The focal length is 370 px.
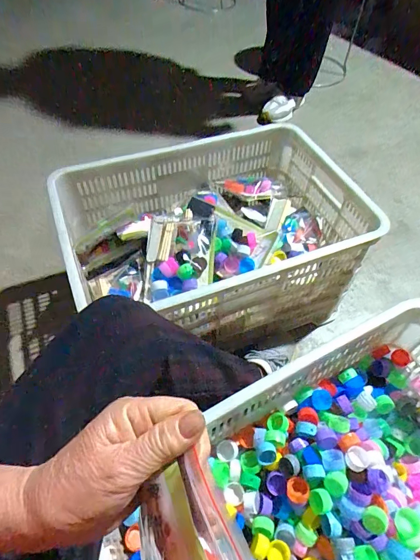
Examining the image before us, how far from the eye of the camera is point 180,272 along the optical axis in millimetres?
726

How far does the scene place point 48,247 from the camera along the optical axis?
48.49 inches

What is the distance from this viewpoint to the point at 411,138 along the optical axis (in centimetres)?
143.9

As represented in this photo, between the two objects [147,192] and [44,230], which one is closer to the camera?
[147,192]

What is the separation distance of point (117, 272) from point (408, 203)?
102.1 centimetres

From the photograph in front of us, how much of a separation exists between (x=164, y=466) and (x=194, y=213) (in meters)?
0.643

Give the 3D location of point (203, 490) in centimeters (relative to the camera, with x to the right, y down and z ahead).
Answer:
(-0.4, 12.0, 21.3)

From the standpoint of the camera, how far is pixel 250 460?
0.593 meters

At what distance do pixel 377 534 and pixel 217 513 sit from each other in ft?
1.412

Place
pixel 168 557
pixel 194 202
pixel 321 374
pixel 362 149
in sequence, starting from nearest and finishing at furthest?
pixel 168 557, pixel 321 374, pixel 194 202, pixel 362 149

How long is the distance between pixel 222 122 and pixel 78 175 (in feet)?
2.627

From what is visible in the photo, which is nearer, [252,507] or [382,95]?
[252,507]

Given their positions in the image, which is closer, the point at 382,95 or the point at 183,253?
the point at 183,253

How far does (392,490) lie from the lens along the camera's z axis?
0.556 m

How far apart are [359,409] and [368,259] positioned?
54.2 centimetres

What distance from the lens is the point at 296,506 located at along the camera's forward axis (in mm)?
567

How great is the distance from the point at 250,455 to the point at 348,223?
532 millimetres

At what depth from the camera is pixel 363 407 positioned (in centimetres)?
64.3

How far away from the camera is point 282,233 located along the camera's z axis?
0.799 metres

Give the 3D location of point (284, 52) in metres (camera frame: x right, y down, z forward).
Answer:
(0.265, -0.806, 1.321)

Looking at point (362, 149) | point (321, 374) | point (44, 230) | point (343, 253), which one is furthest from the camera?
point (362, 149)

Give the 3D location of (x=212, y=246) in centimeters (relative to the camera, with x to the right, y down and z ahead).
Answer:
(0.5, -6.8, 75.8)

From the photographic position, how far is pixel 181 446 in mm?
220
